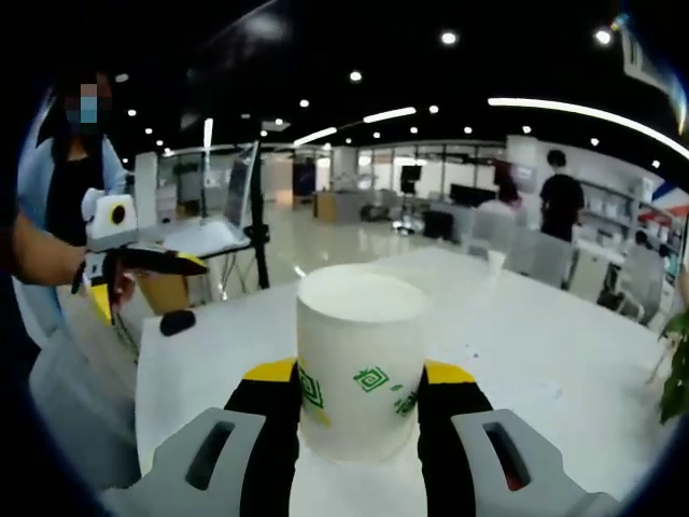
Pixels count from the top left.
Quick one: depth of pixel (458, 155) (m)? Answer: About 5.009 m from the camera.
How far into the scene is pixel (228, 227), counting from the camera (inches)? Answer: That's 24.6 in.
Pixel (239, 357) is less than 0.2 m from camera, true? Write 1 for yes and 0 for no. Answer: 0
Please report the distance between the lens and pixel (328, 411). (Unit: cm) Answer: Roughly 7.6 cm.
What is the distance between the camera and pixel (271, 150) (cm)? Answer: 558.5 cm from the camera.
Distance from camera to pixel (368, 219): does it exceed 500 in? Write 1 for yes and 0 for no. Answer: 0
